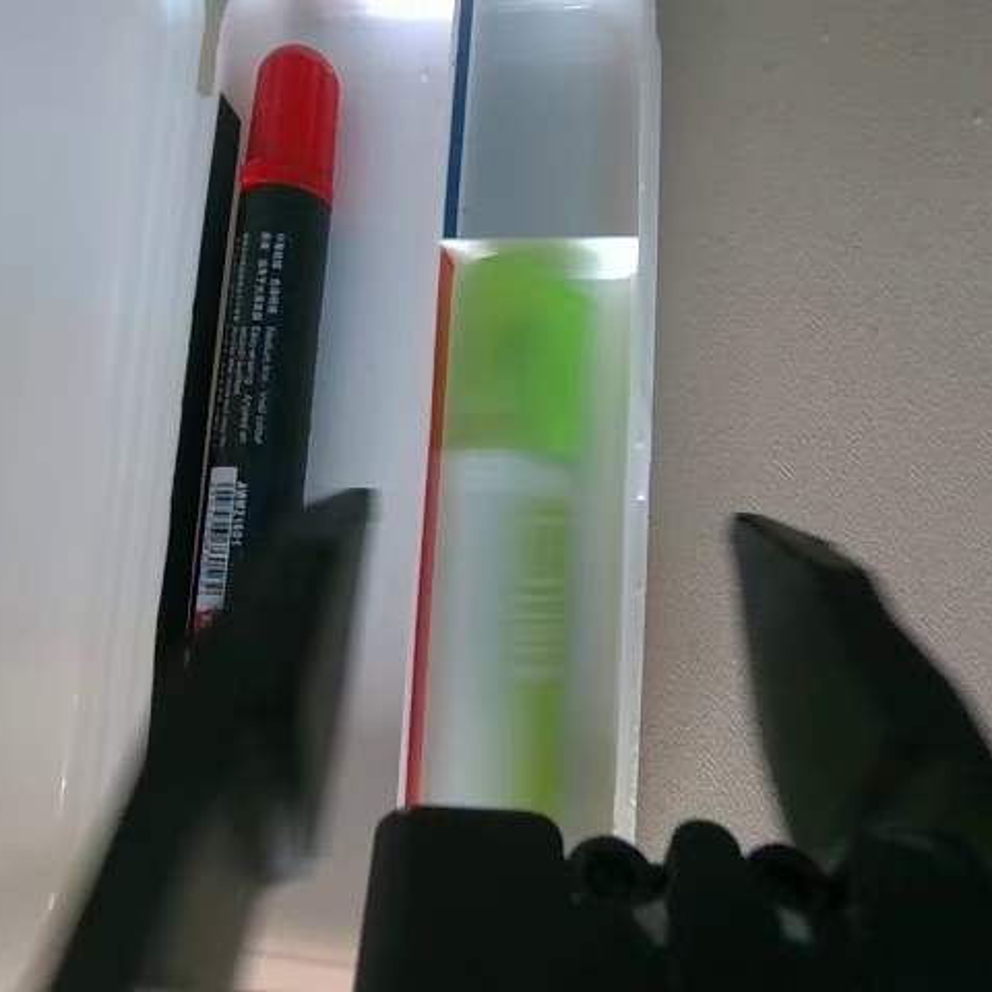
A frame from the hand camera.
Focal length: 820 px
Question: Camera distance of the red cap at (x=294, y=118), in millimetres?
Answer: 161

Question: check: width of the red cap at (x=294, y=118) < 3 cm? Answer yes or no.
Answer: yes

